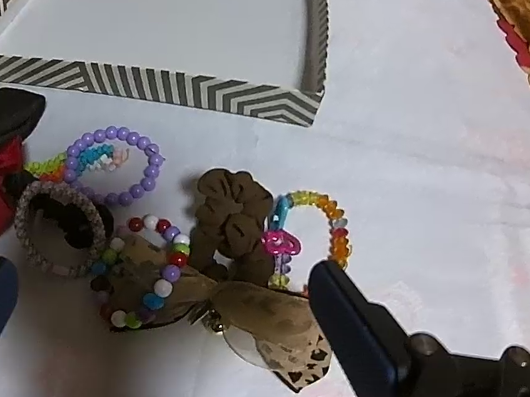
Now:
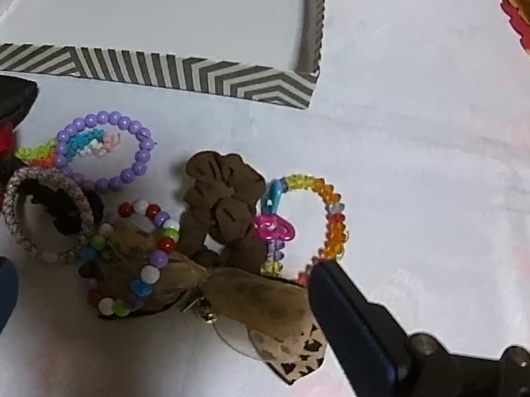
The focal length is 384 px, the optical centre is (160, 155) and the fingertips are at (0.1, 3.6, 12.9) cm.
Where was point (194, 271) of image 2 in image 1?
[204, 284]
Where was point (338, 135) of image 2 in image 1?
[340, 151]
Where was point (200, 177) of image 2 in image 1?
[210, 193]
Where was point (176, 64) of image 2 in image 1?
[185, 82]
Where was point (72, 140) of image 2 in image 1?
[82, 155]
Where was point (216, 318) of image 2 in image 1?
[225, 329]
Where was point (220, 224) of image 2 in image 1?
[229, 239]
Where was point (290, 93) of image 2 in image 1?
[294, 111]
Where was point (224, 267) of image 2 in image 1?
[233, 280]
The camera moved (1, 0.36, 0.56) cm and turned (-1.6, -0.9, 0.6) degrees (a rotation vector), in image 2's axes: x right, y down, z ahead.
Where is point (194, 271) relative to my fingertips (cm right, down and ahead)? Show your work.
Same point in image 1: (204, 284)
Lens distortion: too large to triangulate
Depth ≈ 19.0 cm
Right of the camera ≈ 1.7 cm
Down from the camera ≈ 5.9 cm
From the fingertips = (right, down, depth) − fingertips = (1.7, 5.9, 19.0) − (0.1, 3.6, 12.9) = (1.6, 2.3, 6.1) cm
Would the fingertips close on that exact spot? no
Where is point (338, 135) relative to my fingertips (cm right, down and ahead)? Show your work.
Same point in image 1: (340, 151)
Lens distortion: too large to triangulate
Depth ≈ 24.8 cm
Right of the camera ≈ 12.5 cm
Down from the camera ≈ -1.4 cm
From the fingertips = (right, down, depth) − fingertips = (12.5, -1.4, 24.8) − (0.1, 3.6, 12.9) = (12.4, -5.0, 11.9) cm
Would the fingertips close on that exact spot? no
